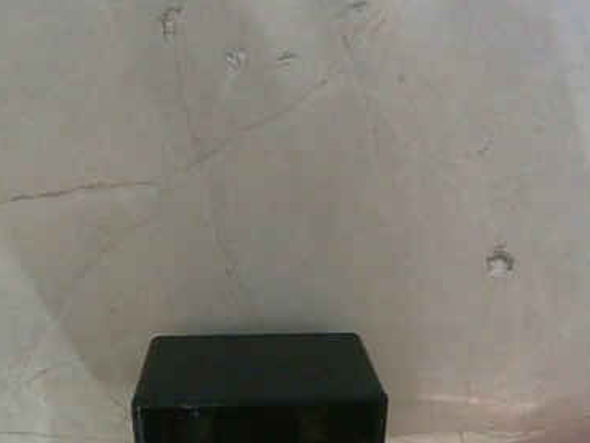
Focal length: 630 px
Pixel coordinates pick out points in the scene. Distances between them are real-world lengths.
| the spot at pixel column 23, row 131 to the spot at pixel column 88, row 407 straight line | 4.5 cm |
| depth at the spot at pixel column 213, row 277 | 9.6 cm |
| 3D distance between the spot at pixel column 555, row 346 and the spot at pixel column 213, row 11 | 7.5 cm |
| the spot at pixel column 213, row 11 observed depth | 8.7 cm |
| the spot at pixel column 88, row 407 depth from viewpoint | 9.9 cm |
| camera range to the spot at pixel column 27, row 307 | 9.4 cm |
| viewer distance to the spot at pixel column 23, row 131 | 8.8 cm |
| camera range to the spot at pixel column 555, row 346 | 10.4 cm |
